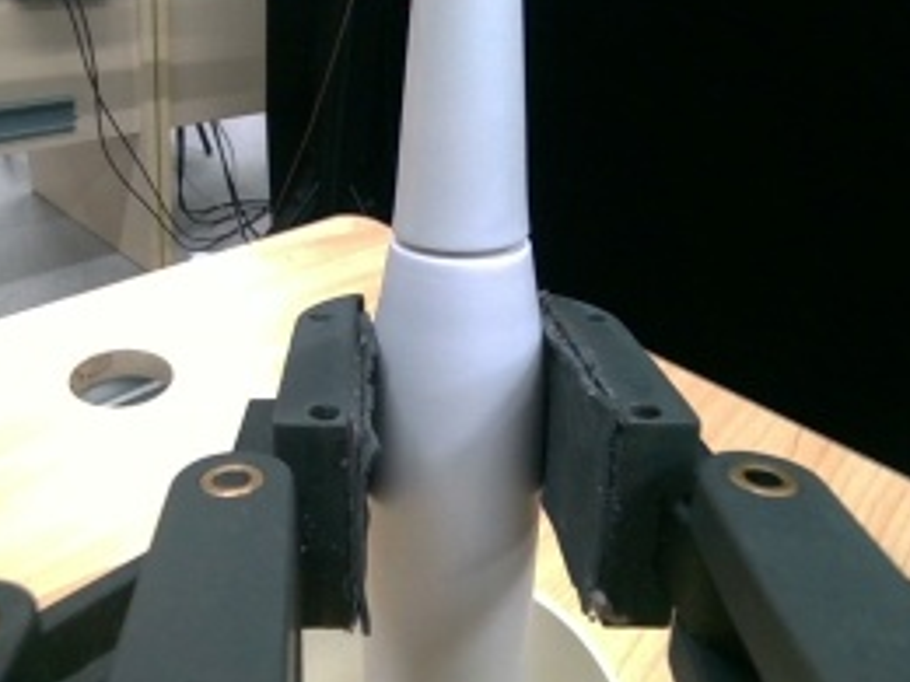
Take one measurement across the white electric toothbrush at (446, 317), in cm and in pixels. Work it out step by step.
True span ≈ 2.0 cm
Edges: (379, 316), (537, 320)
Span in the image = sqrt((537 - 379)^2 + (320 - 316)^2) = 158 px
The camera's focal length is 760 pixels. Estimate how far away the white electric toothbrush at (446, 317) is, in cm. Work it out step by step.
Depth = focal length * true span / span in the image = 760 * 2.0 / 158 = 9.6 cm
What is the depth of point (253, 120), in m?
1.934
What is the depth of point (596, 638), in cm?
27.2
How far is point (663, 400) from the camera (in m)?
0.080
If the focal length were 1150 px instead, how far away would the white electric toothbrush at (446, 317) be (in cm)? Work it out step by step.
Depth = focal length * true span / span in the image = 1150 * 2.0 / 158 = 14.6 cm
